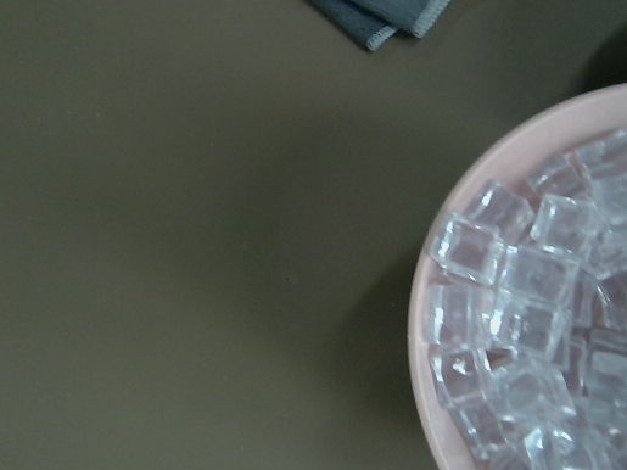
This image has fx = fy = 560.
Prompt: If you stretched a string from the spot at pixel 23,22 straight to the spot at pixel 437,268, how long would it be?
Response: ~36.5 centimeters

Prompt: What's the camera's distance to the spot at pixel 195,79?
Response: ~37.7 centimeters

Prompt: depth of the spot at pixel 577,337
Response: ~26.3 centimeters

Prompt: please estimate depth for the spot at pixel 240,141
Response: ~36.0 centimeters

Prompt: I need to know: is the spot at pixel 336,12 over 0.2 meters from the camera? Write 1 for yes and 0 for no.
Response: 1

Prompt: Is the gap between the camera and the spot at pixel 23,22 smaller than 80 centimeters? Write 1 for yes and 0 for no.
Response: 1

